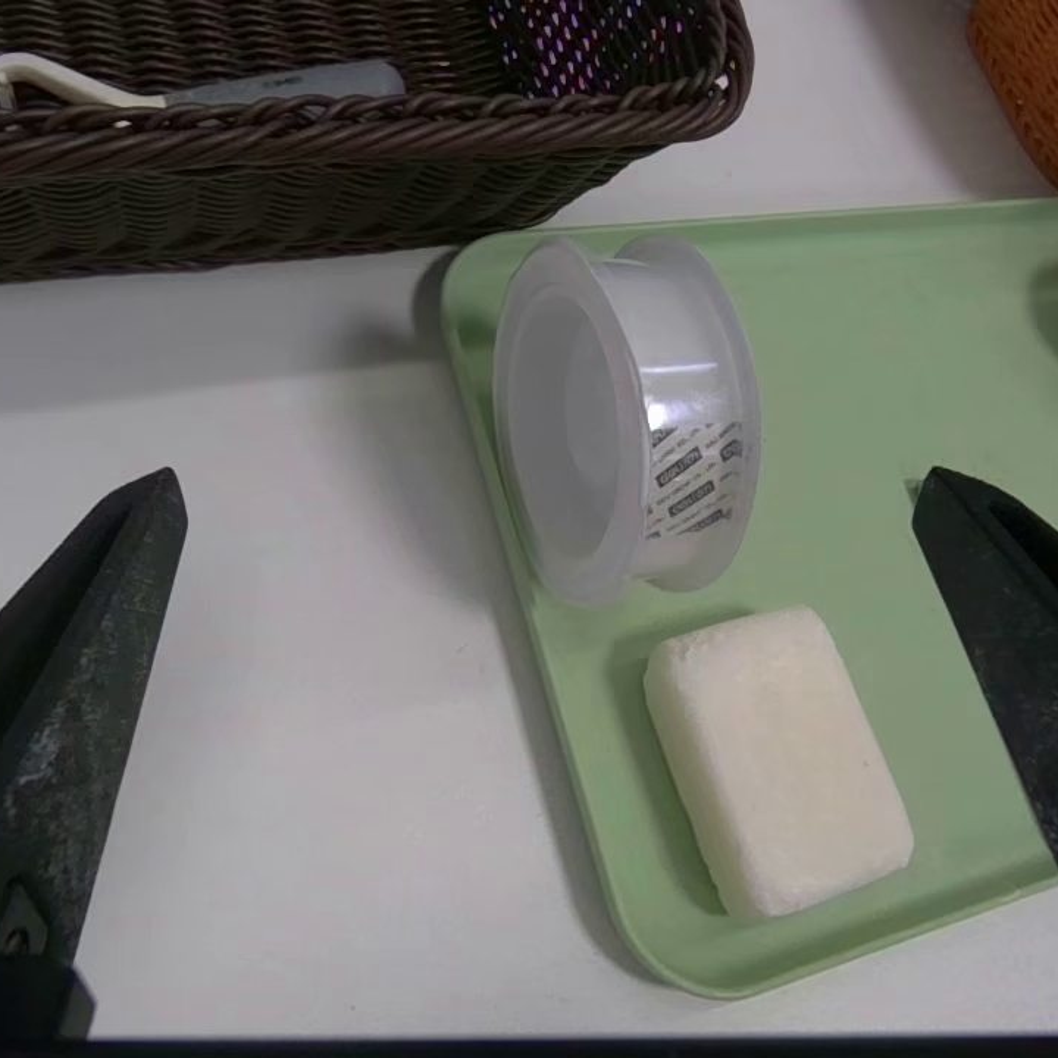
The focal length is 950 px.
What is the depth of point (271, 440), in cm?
31.9
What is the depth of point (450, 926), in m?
0.273
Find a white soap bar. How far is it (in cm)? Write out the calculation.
Pixel: (763, 729)
Edge pixels: (724, 623), (828, 898)
Span in pixels = √((828 − 724)² + (898 − 623)²) = 294 px
Physical span ≈ 8.3 cm
Depth = focal length × physical span ÷ span in pixels = 950 × 8.3 ÷ 294 = 26.8 cm
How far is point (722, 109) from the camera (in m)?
0.284
